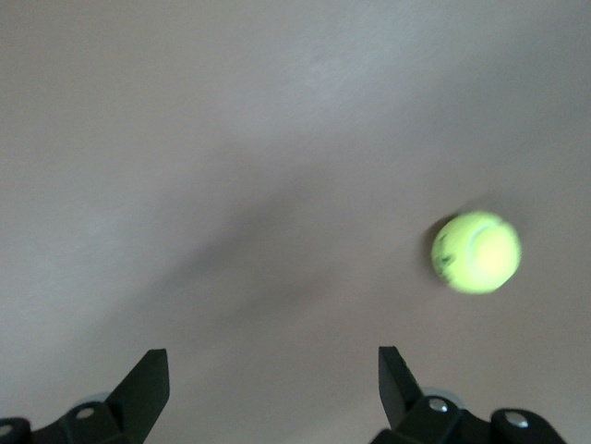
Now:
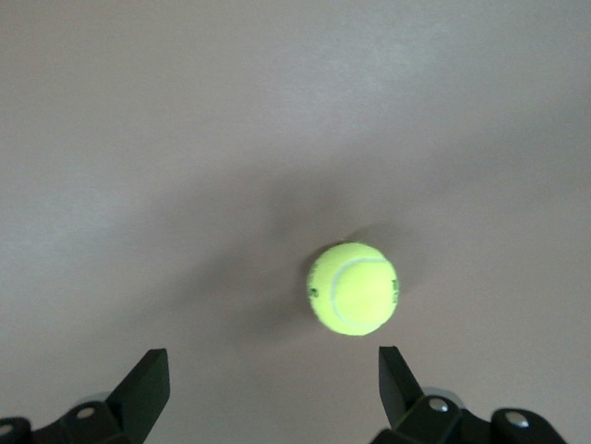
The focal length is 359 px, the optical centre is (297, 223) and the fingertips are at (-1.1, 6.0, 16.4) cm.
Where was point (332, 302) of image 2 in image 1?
[467, 264]
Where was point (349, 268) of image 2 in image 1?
[480, 233]
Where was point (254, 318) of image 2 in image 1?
[384, 292]
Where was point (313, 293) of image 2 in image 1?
[449, 259]
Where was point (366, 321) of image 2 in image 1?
[494, 278]
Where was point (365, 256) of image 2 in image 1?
[490, 221]
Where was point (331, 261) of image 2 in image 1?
[460, 230]
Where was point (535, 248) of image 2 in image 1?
out of view
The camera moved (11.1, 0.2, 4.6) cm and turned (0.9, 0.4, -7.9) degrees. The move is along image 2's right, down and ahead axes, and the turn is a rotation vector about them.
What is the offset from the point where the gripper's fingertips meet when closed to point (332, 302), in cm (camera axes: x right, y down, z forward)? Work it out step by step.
In image 1: (467, 264)
Lens distortion: small
Without the rotation = (467, 264) rotated by (-0.9, -0.4, 7.9) degrees = (457, 292)
Disparity in x = 457 - 332 = 125 px
Pixels from centre = 457 - 297 = 160 px
Depth = (focal length * move right - pixels from centre * move ahead) / disparity = (359 * 11.1 - 160 * 4.6) / 125 = (3984.9 - 736) / 125 = 3248.9 / 125 = 26.0 cm
Right of the camera = (x - centre x) * depth / focal length = (332 - 297) * 26.0 / 359 = 2.5 cm
Down from the camera = (y - centre y) * depth / focal length = (302 - 223) * 26.0 / 359 = 5.7 cm
From the fingertips = (right, down, depth) - fingertips = (2.5, 5.7, 26.0) - (-1.1, 6.0, 16.4) = (3.6, -0.3, 9.6) cm
Would the fingertips close on that exact spot? no
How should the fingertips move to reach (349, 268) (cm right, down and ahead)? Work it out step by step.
In image 1: (480, 233)
Lens distortion: small
Without the rotation = (480, 233) rotated by (-0.9, -0.4, 7.9) degrees = (474, 263)
Disparity in x = 474 - 349 = 125 px
Pixels from centre = 474 - 297 = 177 px
Depth = (focal length * move right - pixels from centre * move ahead) / disparity = (359 * 11.1 - 177 * 4.6) / 125 = (3984.9 - 814.2) / 125 = 3170.7 / 125 = 25.4 cm
Right of the camera = (x - centre x) * depth / focal length = (349 - 297) * 25.4 / 359 = 3.7 cm
Down from the camera = (y - centre y) * depth / focal length = (268 - 223) * 25.4 / 359 = 3.2 cm
From the fingertips = (right, down, depth) - fingertips = (3.7, 3.2, 25.4) - (-1.1, 6.0, 16.4) = (4.8, -2.8, 9.0) cm
Would the fingertips close on that exact spot? no
